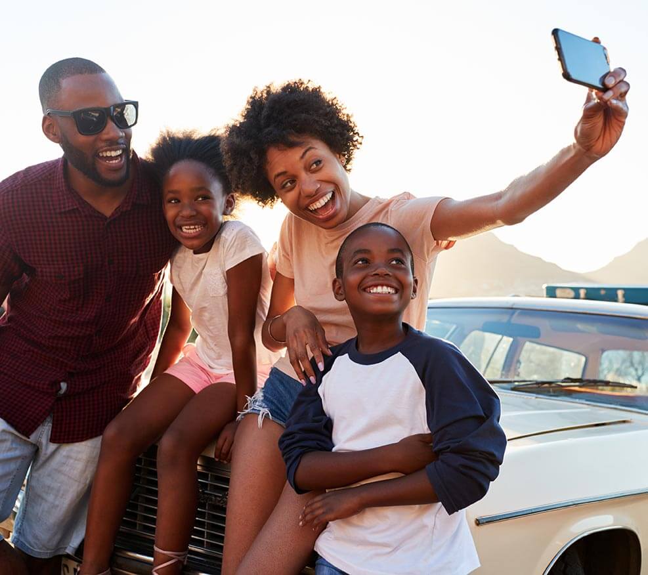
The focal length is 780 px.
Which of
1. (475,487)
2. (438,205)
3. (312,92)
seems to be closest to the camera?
(475,487)

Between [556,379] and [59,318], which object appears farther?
[556,379]

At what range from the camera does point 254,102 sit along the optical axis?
305 centimetres

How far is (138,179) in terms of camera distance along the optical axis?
3289 millimetres

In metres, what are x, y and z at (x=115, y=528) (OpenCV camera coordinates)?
(-0.79, 0.92, 2.97)

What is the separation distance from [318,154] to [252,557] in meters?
1.38

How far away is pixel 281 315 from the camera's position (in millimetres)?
2803

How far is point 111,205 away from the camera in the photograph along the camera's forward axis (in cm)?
324

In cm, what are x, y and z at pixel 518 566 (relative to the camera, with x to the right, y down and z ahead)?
(63, 90, 251)

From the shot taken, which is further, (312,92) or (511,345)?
(511,345)

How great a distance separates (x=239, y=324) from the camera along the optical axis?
10.1 ft

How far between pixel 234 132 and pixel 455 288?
2547 cm

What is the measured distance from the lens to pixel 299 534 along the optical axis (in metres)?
2.32

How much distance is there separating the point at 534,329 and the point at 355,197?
5.38ft

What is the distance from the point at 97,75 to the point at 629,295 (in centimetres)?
364

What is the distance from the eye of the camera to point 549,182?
7.34 ft

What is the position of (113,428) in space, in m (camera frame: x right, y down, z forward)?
(-0.81, 0.54, 2.99)

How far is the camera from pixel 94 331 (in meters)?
3.20

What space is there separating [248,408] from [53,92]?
1.55 m

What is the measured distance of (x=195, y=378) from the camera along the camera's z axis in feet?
10.5

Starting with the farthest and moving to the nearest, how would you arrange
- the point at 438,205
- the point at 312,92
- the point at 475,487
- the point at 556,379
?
the point at 556,379 > the point at 312,92 > the point at 438,205 > the point at 475,487

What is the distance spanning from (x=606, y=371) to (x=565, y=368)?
0.20 m

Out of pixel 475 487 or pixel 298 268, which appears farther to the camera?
pixel 298 268
